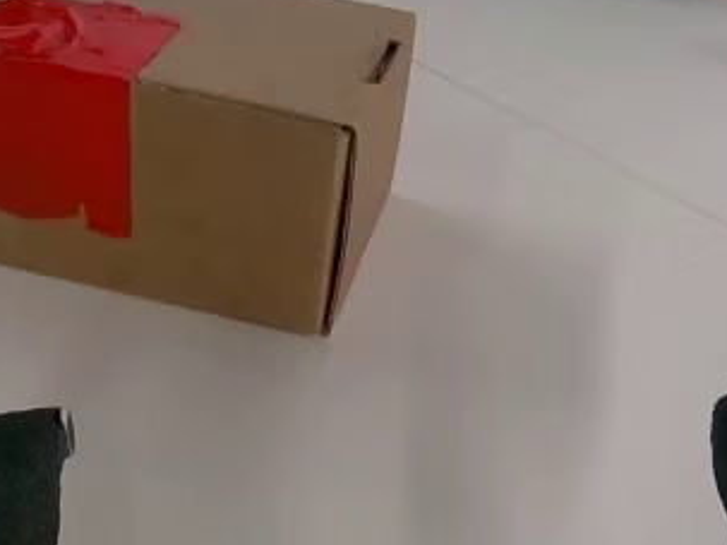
what depth is pixel (x=274, y=166) at
Don't use digits.

Twenty-one centimetres.

From this vantage point, how far off is pixel (x=159, y=68)? Don't use digits.

Twenty-two centimetres.

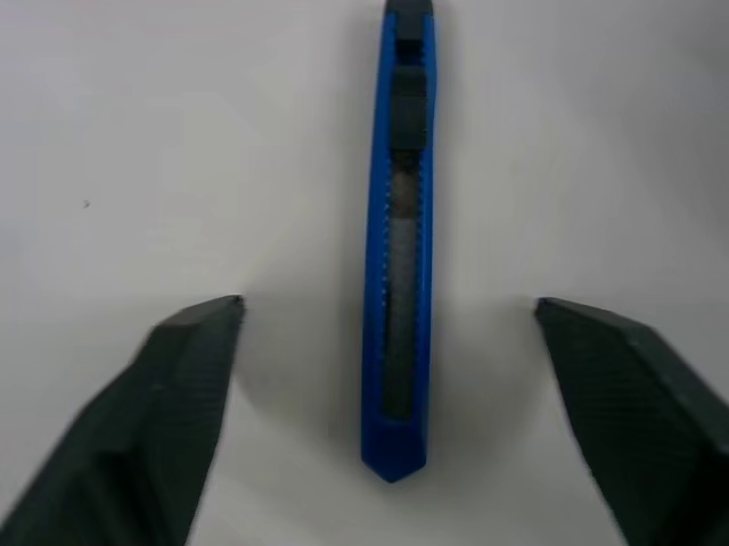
what depth is pixel (x=160, y=380) at
Don't use digits.

Seven centimetres.

From this vantage point, how far off is pixel (x=278, y=271)? Don't use digits.

Ten centimetres.

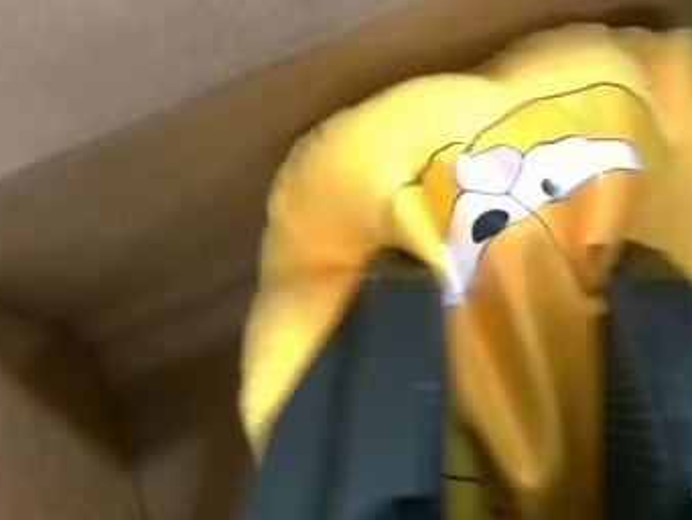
what depth is pixel (x=70, y=157) at
Don't use digits.

Ten centimetres.

From this vantage point, how far off is pixel (x=473, y=305)? Don't use digits.

Eight centimetres.

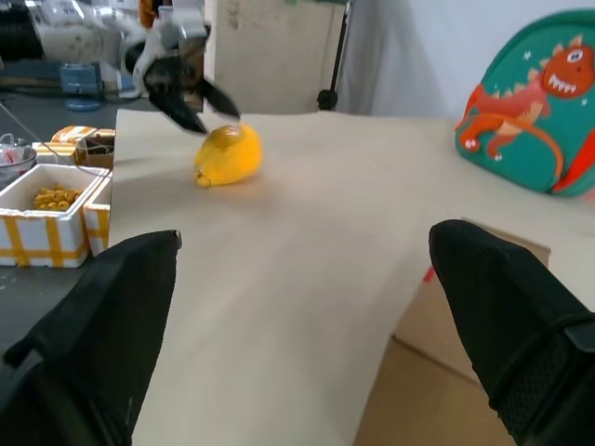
what depth is pixel (x=449, y=296) at
Don't use digits.

Nine centimetres.

From this vantage point, how far off is pixel (x=496, y=373)? Don't use digits.

Seven centimetres.

